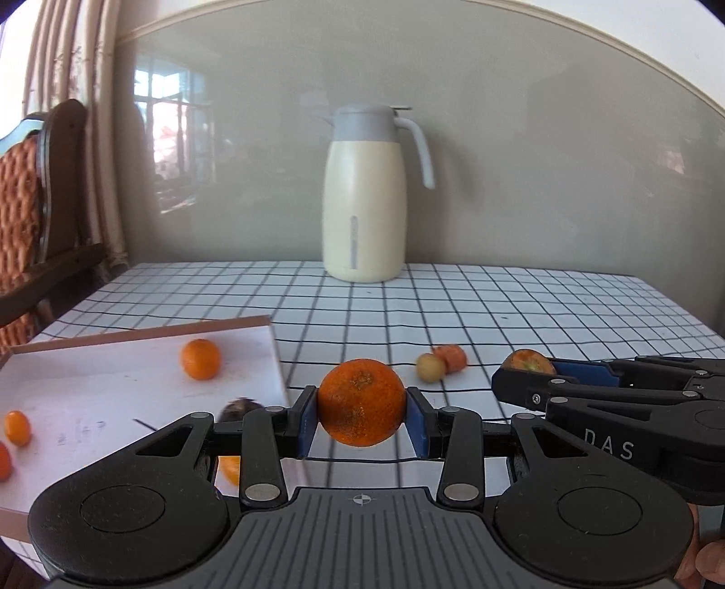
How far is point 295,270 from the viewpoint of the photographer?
0.576m

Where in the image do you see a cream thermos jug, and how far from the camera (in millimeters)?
(362, 200), 472 millimeters

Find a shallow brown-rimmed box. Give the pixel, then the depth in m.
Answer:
(136, 333), 0.286 m

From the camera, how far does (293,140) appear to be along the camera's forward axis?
1.850ft

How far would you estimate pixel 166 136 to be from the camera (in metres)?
0.549

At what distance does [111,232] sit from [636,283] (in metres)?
1.181

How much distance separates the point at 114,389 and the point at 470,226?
24.73 inches

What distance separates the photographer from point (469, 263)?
0.653 m

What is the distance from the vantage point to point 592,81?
0.466m

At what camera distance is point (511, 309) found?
45.5 centimetres

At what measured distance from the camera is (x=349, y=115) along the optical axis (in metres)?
0.433

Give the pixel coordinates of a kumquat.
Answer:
[18, 427]

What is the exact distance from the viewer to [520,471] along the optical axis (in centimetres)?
7.3

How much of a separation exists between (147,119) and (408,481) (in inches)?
31.20

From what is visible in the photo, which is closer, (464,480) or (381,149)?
(464,480)

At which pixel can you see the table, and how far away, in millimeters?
[543, 308], 459 millimeters

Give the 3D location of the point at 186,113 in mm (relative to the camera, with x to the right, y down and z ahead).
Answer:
(-358, -407, 532)

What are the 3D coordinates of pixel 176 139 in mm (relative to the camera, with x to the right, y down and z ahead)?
(-383, -359, 555)

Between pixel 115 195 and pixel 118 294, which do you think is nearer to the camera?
pixel 118 294

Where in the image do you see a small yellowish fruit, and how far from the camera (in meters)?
(430, 367), 0.300 meters

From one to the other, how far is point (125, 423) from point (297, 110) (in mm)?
570

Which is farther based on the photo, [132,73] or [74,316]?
[132,73]
